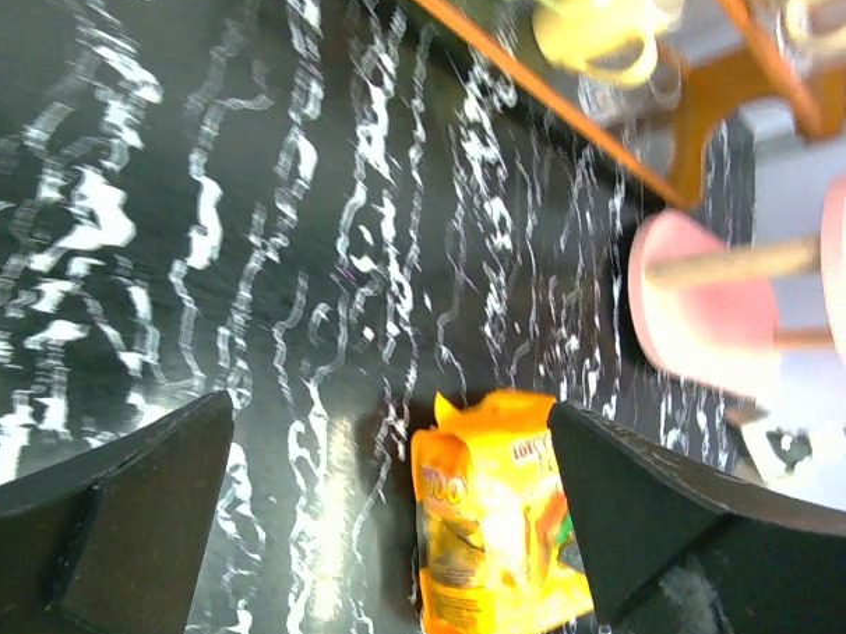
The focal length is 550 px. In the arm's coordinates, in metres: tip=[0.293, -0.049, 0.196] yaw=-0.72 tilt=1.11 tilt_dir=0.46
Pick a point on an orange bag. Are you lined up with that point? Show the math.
Orange bag: pixel (503, 578)
Spot straight below the gripper: (185, 398)
Offset right in the image: about 0.187 m
Offset up in the image: about -0.113 m
Image right, in the arm's axes = (cos(yaw), sin(yaw)) = (cos(-0.72), sin(-0.72)) = (0.752, -0.659)
Image up, in the arm's axes = (-sin(yaw), cos(yaw)) = (0.659, 0.752)
Move = offset right * image right + offset up * image up = 0.187 * (0.752, -0.659) + (-0.113) * (0.659, 0.752) = (0.066, -0.208) m
Target = tip + move = (0.293, -0.049) + (0.066, -0.208) = (0.359, -0.257) m
Distance to move = sqrt(0.066^2 + (-0.208)^2) = 0.218 m
Lined up (within 0.02 m)? 0.218 >= 0.02, so no
